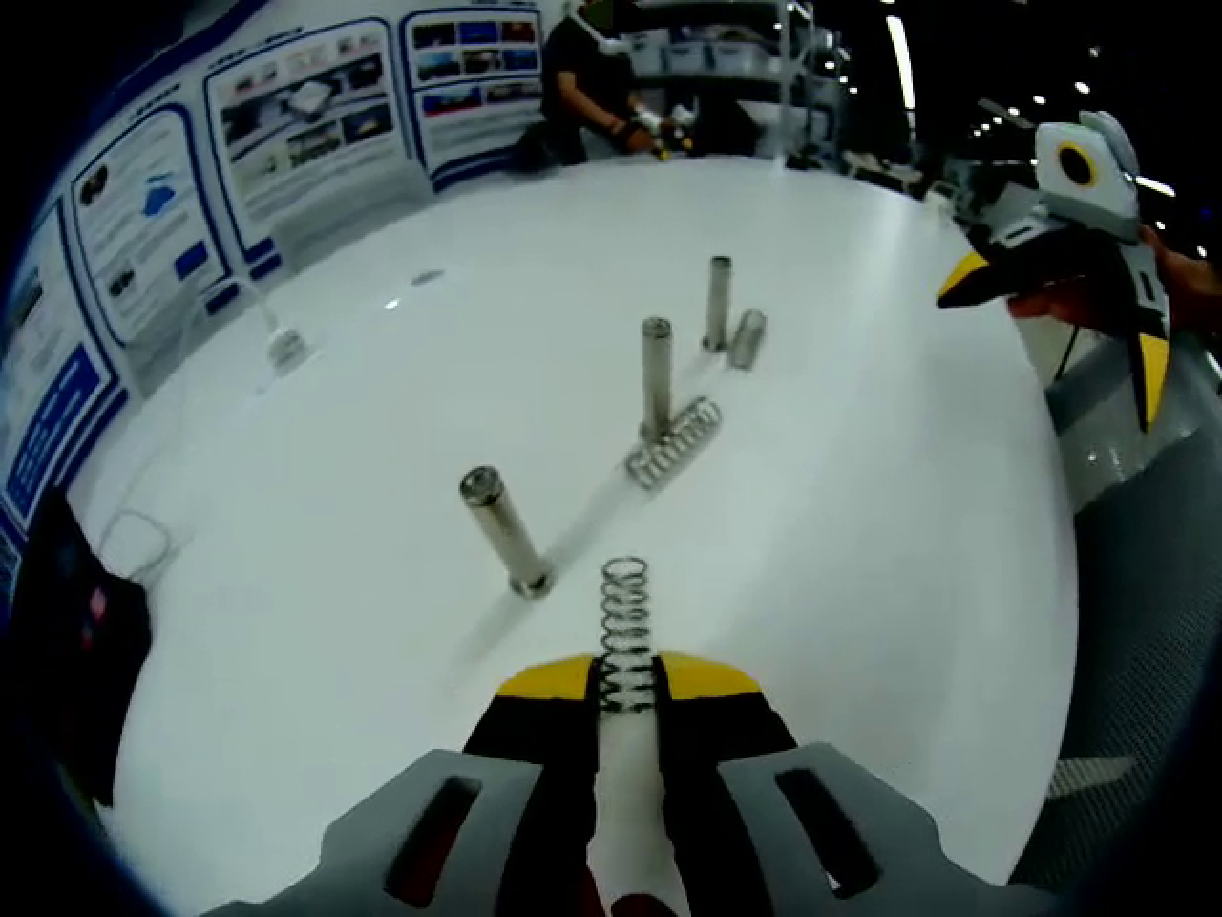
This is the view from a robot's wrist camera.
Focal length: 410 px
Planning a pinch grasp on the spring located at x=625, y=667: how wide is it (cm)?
1.6 centimeters
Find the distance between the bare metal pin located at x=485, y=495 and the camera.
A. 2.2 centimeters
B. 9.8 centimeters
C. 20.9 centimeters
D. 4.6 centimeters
B
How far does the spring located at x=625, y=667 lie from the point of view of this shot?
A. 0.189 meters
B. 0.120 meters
B
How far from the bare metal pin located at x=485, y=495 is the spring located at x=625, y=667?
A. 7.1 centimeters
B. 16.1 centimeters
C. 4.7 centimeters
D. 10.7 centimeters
A
